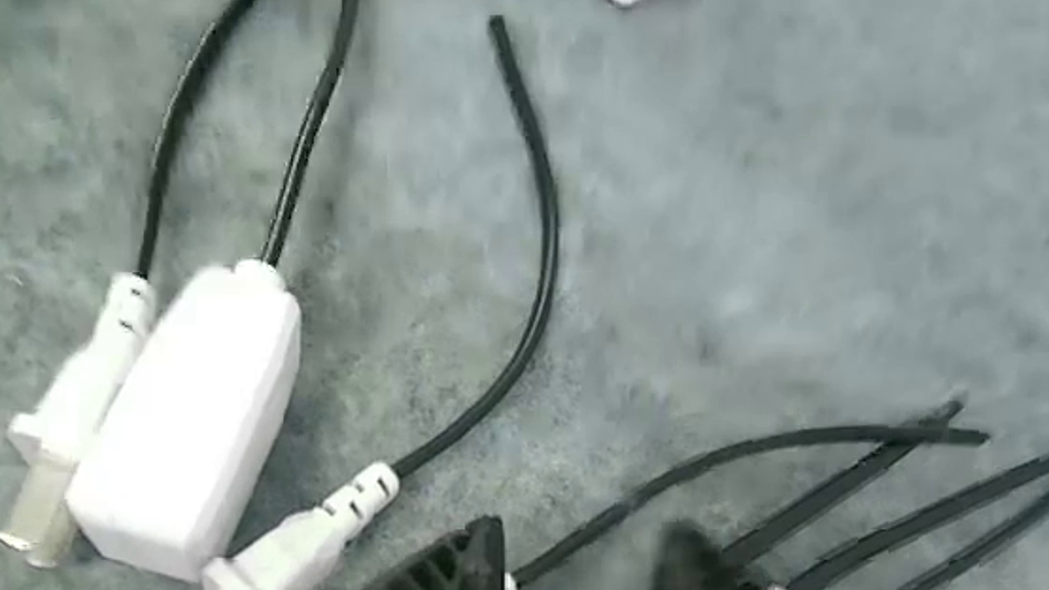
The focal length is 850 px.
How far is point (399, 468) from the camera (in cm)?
17.0
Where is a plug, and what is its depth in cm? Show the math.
Location: (53, 435)
Endpoints: (15, 550), (117, 275)
Span in the image = √((117 − 15)² + (550 − 275)²) = 293 px
Actual span ≈ 5.2 cm
Depth = focal length × actual span ÷ span in the image = 850 × 5.2 ÷ 293 = 15.1 cm
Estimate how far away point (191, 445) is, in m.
0.137
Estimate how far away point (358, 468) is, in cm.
17.1
